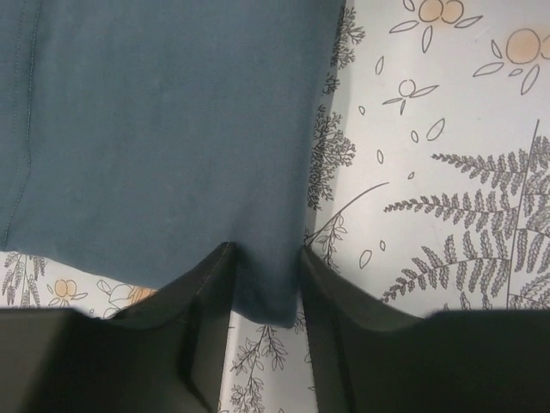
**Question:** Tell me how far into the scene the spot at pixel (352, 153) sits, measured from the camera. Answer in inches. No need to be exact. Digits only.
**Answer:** 6

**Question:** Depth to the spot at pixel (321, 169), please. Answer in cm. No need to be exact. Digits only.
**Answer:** 15

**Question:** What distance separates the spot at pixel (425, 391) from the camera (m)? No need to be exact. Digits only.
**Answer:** 0.04

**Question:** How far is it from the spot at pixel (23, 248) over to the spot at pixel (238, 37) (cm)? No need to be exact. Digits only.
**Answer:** 16

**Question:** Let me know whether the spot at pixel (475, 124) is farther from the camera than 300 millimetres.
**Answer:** no

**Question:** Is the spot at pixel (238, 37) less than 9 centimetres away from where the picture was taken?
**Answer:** no

